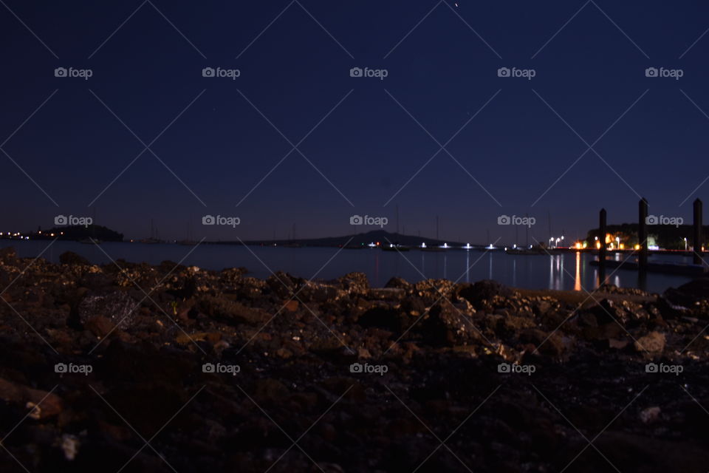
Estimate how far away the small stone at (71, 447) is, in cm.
336.5
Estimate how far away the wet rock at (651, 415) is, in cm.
485.2
